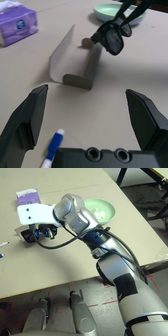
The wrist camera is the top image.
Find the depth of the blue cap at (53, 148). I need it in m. 0.172 m.
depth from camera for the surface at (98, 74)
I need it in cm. 30.1 cm.
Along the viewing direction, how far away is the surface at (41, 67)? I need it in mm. 298 mm.
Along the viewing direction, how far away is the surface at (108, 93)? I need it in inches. 10.5 in.
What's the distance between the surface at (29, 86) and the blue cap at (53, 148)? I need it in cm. 13.1 cm.
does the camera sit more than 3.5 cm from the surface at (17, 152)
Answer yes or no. Yes.
